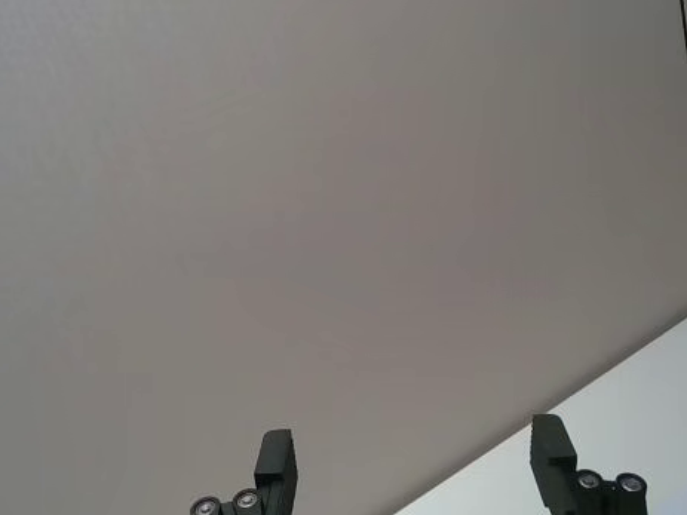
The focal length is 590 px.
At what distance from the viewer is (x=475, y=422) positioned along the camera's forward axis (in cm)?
48.1

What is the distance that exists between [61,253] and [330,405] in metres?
0.20

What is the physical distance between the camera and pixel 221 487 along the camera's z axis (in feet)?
1.30

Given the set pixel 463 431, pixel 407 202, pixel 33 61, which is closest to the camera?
pixel 33 61

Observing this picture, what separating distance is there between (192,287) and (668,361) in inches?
15.12

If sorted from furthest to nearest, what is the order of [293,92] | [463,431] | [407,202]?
[463,431] > [407,202] > [293,92]

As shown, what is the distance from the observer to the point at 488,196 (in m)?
0.46

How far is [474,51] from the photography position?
1.413 feet

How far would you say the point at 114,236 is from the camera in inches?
13.61

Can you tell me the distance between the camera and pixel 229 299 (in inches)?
14.97

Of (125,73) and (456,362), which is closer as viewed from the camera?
(125,73)

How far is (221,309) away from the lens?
1.243 ft

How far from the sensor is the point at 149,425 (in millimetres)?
371

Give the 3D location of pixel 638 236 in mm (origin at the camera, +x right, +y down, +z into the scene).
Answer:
(281, -20, 538)

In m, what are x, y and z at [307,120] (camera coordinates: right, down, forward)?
(-0.023, -0.089, 0.384)

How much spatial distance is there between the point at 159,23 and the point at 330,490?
0.33 meters

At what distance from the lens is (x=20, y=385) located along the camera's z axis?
0.34m

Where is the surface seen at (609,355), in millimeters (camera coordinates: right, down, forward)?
(253, 93, 540)

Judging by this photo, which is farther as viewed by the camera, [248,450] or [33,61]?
[248,450]

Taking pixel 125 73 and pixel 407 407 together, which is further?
pixel 407 407

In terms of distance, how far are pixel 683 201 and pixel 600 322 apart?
0.15m

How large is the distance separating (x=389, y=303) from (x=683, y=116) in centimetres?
35.6

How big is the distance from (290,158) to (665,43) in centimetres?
38.2
